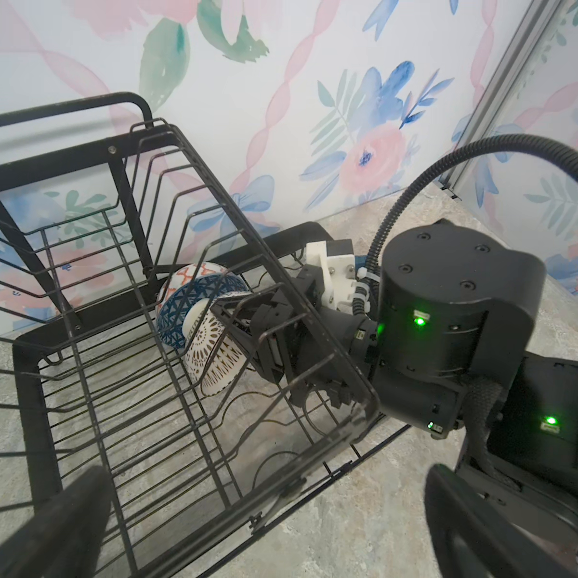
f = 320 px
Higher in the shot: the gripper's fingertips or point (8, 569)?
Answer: the gripper's fingertips
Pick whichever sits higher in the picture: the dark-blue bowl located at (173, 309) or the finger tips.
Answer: the dark-blue bowl located at (173, 309)
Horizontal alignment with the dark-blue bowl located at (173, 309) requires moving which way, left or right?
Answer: left
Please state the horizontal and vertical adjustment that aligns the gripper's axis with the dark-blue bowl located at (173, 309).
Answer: left by 9.8 centimeters; down by 8.0 centimeters
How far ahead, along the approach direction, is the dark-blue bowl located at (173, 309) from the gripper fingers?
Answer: approx. 24.6 centimeters
